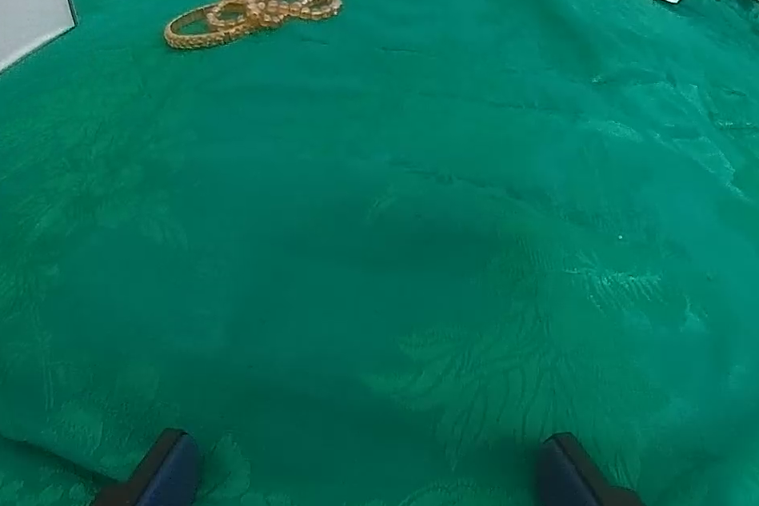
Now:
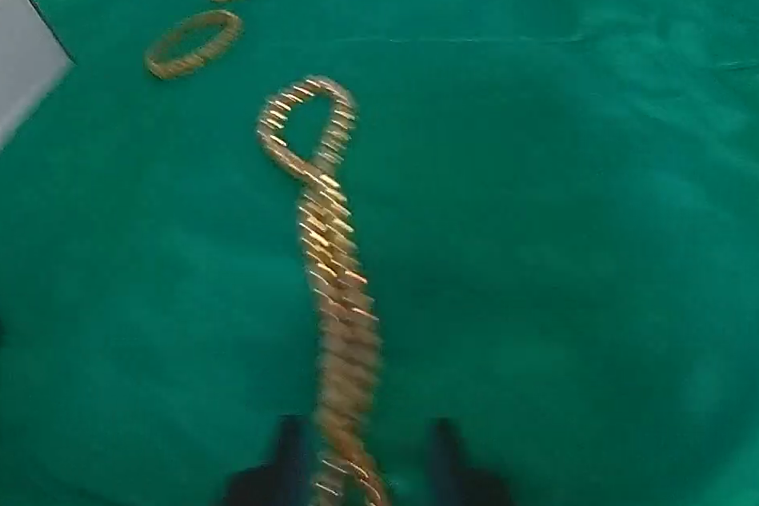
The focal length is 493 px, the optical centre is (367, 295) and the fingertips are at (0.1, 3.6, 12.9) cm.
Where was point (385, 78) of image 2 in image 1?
[407, 81]
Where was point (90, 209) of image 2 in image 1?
[78, 148]
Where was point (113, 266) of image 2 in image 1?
[96, 200]
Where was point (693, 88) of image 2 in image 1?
[704, 134]
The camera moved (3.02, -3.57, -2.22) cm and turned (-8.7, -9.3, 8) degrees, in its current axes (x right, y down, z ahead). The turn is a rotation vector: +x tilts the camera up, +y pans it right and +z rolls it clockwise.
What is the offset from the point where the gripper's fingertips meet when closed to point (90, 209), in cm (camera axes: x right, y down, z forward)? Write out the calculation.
In image 1: (78, 148)
Lens distortion: noticeable, but triangulation still works here
With the camera's turn undone = (78, 148) rotated by (8.7, 9.3, -8) degrees = (144, 114)
Shift in y = 114 - 209 = -95 px
Pixels from centre = 114 - 295 = -181 px
Depth = (focal length * move down - pixels from centre * move ahead) / shift = (493 * (-3.57) - (-181) * (-2.22)) / (-95) = (-1760.01 - 401.82) / (-95) = -2161.83 / (-95) = 22.8 cm
Right of the camera: about -14.7 cm
Down from the camera: about -4.5 cm
From the fingertips = (right, down, depth) - fingertips = (-14.7, -4.5, 22.8) - (0.1, 3.6, 12.9) = (-14.8, -8.1, 9.9) cm
Between the fingers? no
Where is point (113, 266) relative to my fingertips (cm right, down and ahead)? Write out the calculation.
In image 1: (96, 200)
Lens distortion: noticeable, but triangulation still works here
With the camera's turn undone = (96, 200) rotated by (8.7, 9.3, -8) degrees = (170, 162)
Shift in y = 162 - 266 = -104 px
Pixels from centre = 162 - 295 = -133 px
Depth = (focal length * move down - pixels from centre * move ahead) / shift = (493 * (-3.57) - (-133) * (-2.22)) / (-104) = (-1760.01 - 295.26) / (-104) = -2055.27 / (-104) = 19.8 cm
Right of the camera: about -11.3 cm
Down from the camera: about -1.3 cm
From the fingertips = (right, down, depth) - fingertips = (-11.3, -1.3, 19.8) - (0.1, 3.6, 12.9) = (-11.4, -4.9, 6.9) cm
Between the fingers? no
